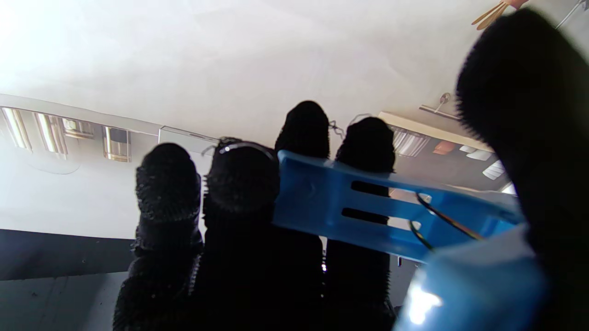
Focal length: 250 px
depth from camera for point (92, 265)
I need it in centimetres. It's roughly 201.5 cm from the lens.
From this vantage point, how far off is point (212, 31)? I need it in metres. Roughly 0.529 m from the viewpoint.
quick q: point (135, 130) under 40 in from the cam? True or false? true
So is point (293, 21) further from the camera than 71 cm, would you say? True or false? false
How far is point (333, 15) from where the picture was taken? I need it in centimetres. That's 53.3 cm.
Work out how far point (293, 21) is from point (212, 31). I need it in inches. Close to 6.8 in.
